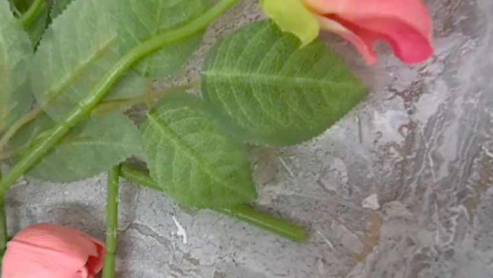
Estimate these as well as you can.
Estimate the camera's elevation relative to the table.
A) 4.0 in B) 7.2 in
B
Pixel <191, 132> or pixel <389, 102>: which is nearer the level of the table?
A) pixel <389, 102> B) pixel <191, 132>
A
